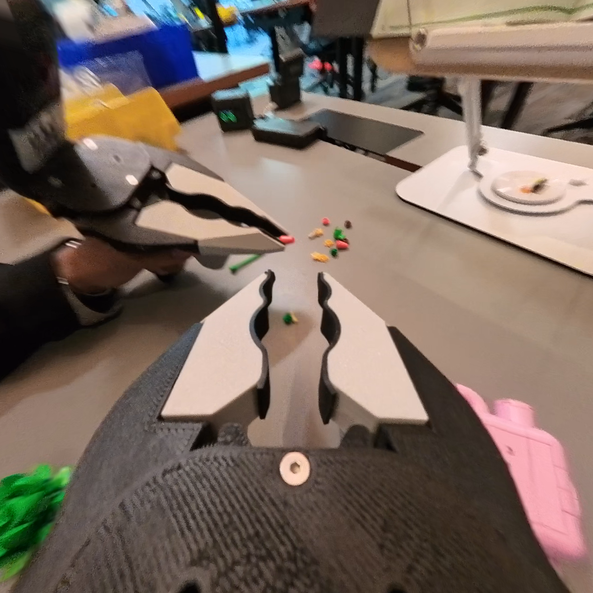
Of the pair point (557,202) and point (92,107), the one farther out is point (92,107).
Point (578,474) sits 0.13 m from the camera.
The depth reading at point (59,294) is 0.22 m.
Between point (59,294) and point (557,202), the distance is 0.48 m.
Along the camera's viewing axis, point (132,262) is 0.22 m out.
